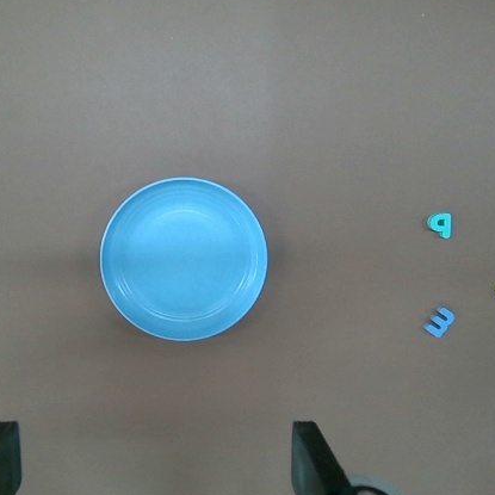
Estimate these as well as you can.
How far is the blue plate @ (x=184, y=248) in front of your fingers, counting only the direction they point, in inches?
15.9
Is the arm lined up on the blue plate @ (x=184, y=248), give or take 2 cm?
no
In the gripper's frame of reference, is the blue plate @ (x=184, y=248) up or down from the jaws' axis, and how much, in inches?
up 1.5
